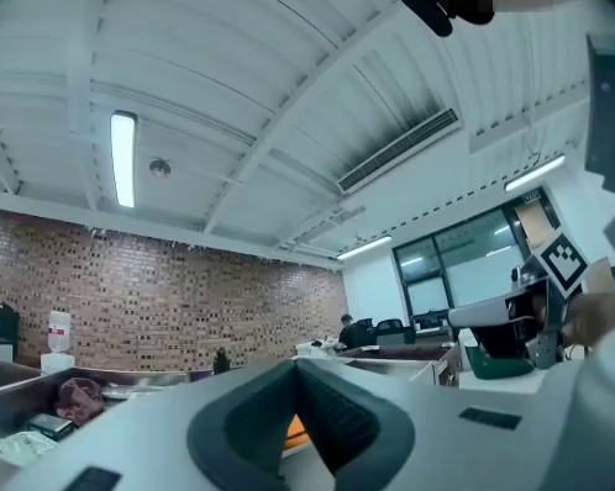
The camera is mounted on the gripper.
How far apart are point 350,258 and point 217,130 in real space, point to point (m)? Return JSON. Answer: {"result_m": 5.63}
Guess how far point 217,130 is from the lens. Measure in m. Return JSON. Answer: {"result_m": 2.14}
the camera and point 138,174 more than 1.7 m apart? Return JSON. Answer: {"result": true}
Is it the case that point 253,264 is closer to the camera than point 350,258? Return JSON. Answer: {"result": true}
